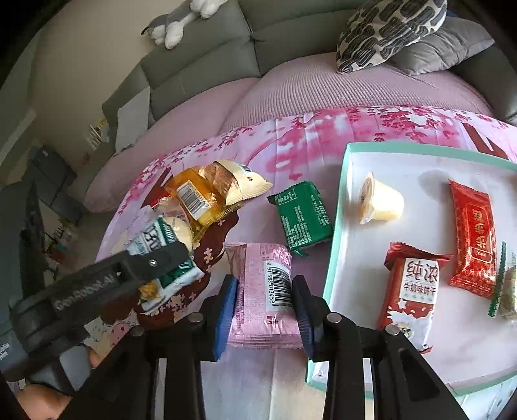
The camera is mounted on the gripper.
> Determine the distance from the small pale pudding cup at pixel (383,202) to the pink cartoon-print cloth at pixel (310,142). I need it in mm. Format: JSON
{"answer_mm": 156}
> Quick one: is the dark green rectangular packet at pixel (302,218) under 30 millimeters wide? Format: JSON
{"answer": false}
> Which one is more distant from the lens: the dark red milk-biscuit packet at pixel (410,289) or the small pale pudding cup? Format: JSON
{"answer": "small pale pudding cup"}
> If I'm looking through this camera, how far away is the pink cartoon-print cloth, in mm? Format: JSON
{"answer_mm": 255}
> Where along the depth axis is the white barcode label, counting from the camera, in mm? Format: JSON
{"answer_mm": 105}
